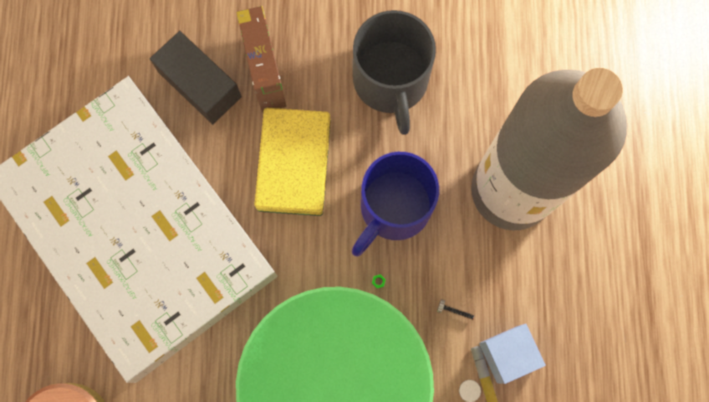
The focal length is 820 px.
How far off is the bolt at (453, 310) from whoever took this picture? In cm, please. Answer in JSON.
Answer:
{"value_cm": 82.7}
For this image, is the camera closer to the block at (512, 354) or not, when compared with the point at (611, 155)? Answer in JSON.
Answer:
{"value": false}
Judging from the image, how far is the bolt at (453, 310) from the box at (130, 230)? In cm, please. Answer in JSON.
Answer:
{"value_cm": 33.2}
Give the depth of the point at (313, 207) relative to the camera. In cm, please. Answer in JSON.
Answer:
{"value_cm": 83.3}
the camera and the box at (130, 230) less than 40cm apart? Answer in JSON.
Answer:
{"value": false}
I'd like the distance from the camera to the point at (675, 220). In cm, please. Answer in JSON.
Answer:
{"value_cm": 85.6}
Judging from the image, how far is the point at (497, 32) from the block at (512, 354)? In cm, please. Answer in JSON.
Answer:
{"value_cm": 35.1}
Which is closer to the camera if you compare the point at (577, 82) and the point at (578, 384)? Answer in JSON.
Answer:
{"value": "point at (577, 82)"}
